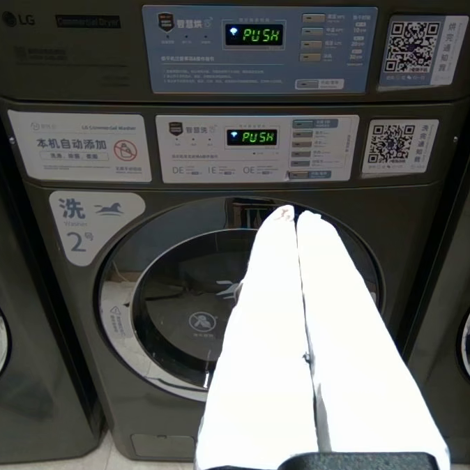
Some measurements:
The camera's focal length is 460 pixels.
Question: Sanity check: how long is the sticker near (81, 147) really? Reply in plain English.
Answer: End to end, the sticker near (81, 147) spans about 18.3 cm.

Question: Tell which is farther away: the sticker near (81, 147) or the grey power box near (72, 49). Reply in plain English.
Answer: Depth comparison of the sticker near (81, 147) and the grey power box near (72, 49): the farther is the sticker.

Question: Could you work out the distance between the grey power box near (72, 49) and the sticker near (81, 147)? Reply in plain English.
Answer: The straight-line distance between the grey power box near (72, 49) and the sticker near (81, 147) is 13.3 cm.

